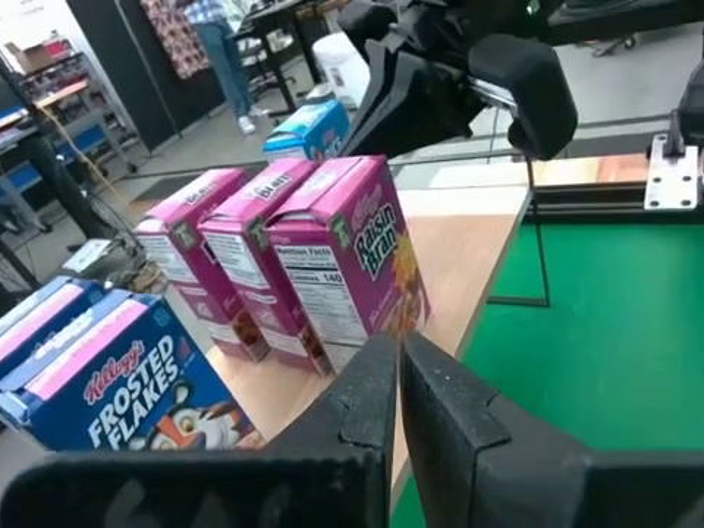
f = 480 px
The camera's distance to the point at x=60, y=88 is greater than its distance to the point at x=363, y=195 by 4.25 meters.
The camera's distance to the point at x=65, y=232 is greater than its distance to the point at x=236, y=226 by 3.52 meters.
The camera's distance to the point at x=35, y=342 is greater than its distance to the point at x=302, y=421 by 0.16 meters.
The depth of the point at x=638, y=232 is 0.53 meters.
